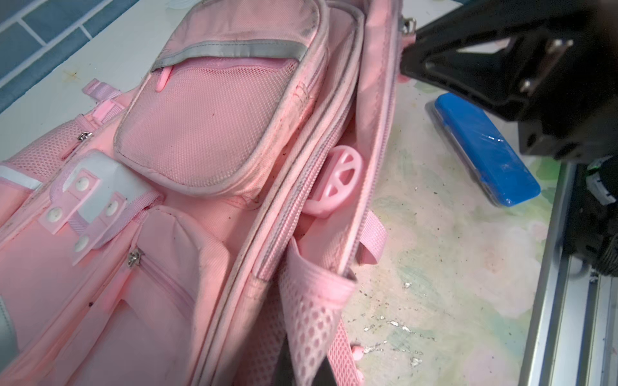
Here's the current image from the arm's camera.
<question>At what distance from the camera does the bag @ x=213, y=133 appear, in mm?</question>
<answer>around 143 millimetres</answer>
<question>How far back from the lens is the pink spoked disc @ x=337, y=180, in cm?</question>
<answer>around 9.5 centimetres</answer>
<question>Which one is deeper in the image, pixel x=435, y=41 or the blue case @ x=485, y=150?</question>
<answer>the blue case @ x=485, y=150</answer>
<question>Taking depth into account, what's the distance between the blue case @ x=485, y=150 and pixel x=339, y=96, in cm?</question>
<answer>around 25.8 centimetres</answer>
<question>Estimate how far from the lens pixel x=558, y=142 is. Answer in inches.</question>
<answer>around 4.6 inches</answer>
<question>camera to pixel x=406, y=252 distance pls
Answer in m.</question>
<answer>around 0.243 metres</answer>
